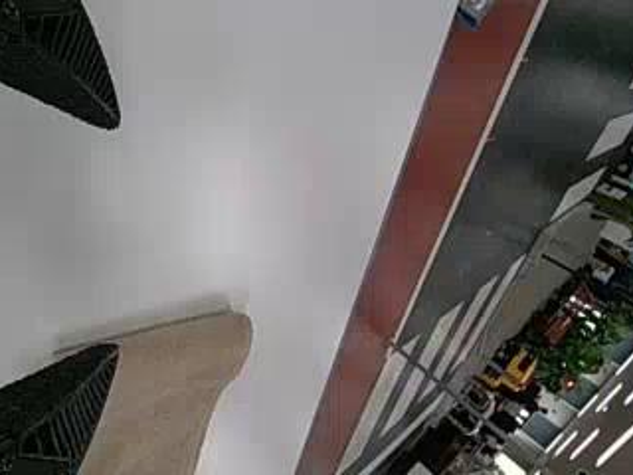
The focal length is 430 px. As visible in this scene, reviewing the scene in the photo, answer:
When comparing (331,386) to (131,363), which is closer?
(131,363)

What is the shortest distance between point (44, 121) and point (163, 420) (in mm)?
294

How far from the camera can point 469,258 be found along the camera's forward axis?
405.7 centimetres

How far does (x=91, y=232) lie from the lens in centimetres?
26.2

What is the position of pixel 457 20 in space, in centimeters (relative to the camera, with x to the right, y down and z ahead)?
(63.9, -98.5, 197.3)

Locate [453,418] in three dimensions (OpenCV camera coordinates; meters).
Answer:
(2.382, 3.158, 7.608)

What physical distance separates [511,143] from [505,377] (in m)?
5.99

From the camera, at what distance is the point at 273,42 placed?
0.29m

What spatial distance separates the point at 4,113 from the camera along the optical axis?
196mm

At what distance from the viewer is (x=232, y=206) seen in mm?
340

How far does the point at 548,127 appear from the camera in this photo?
12.248ft

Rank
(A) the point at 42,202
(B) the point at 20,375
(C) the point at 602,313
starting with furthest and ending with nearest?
1. (C) the point at 602,313
2. (B) the point at 20,375
3. (A) the point at 42,202

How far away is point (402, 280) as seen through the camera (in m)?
3.15

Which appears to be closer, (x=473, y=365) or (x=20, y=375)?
(x=20, y=375)

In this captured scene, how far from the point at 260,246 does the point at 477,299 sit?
5.24 meters

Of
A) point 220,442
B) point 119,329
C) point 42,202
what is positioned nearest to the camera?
point 42,202

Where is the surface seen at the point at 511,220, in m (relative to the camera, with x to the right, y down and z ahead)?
(1.954, -0.170, 4.434)

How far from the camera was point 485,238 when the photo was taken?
407.8 centimetres

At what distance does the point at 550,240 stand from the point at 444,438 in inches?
158.30

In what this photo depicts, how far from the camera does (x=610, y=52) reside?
391.8 cm

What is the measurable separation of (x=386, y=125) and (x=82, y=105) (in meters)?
0.32

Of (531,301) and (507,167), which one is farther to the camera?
(531,301)

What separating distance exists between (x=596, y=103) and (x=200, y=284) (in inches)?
204.48
